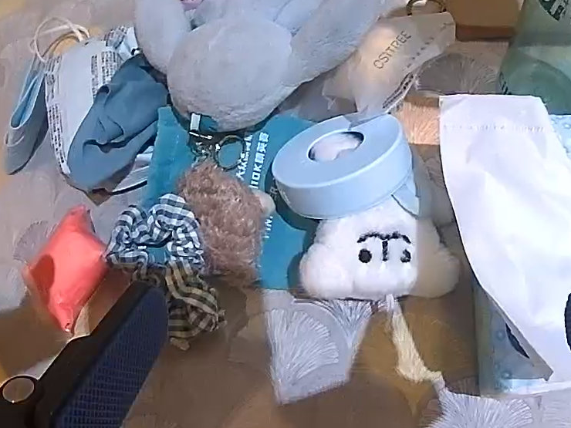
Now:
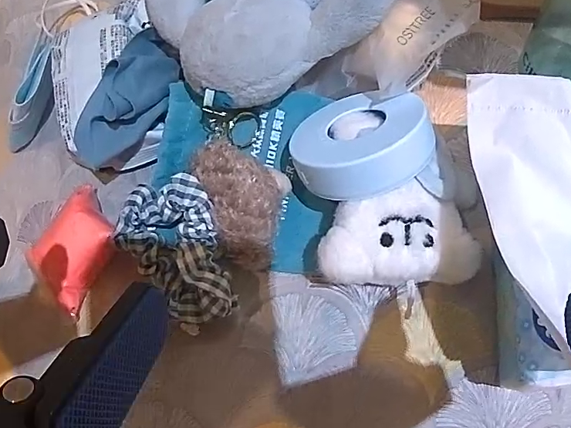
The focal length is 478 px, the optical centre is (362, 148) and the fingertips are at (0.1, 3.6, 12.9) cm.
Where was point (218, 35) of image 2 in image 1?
[203, 61]
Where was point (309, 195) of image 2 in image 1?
[292, 214]
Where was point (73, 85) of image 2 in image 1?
[66, 109]
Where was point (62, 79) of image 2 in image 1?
[55, 104]
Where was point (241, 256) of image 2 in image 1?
[227, 273]
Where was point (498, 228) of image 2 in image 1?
[470, 244]
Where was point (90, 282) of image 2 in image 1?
[84, 299]
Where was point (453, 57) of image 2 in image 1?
[432, 78]
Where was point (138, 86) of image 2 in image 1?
[128, 111]
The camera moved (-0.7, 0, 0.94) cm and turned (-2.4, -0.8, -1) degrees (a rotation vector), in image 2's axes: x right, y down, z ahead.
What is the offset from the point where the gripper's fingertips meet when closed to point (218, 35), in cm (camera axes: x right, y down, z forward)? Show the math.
Match in image 1: (203, 61)
Lens distortion: small
With the camera's turn undone = (203, 61) rotated by (2.4, 0.8, 1) degrees = (211, 38)
Shift in x = 211 − 218 = -7 px, too small to triangulate
Estimated depth ≈ 21.2 cm
Right of the camera ≈ -6.7 cm
Down from the camera ≈ -5.3 cm
From the fingertips = (right, down, depth) − fingertips = (-6.7, -5.3, 21.2) − (0.1, 3.6, 12.9) = (-6.8, -8.9, 8.3) cm
Would closing now pinch that exact spot? no
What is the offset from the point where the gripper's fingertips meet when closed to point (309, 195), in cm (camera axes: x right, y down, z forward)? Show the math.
Match in image 1: (292, 214)
Lens distortion: too large to triangulate
Estimated depth ≈ 24.1 cm
Right of the camera = (x − centre x) × depth / focal length = (309 − 362) × 24.1 / 478 = -2.7 cm
Down from the camera = (y − centre y) × depth / focal length = (195 − 148) × 24.1 / 478 = 2.4 cm
From the fingertips = (right, down, depth) − fingertips = (-2.7, 2.4, 24.1) − (0.1, 3.6, 12.9) = (-2.8, -1.2, 11.2) cm
Would closing now pinch that exact spot? no
